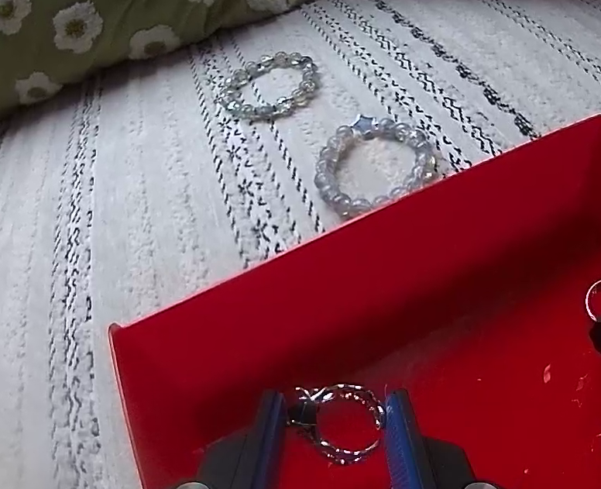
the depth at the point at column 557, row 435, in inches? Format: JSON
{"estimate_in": 5.5}
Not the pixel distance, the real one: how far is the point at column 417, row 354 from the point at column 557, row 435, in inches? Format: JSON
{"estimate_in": 2.4}
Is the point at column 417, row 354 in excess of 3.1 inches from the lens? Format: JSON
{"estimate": true}
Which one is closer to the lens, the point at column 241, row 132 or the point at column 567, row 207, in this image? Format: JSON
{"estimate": "point at column 567, row 207"}
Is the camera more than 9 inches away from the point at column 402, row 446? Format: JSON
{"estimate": false}
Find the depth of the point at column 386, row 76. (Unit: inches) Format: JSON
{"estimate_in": 11.8}
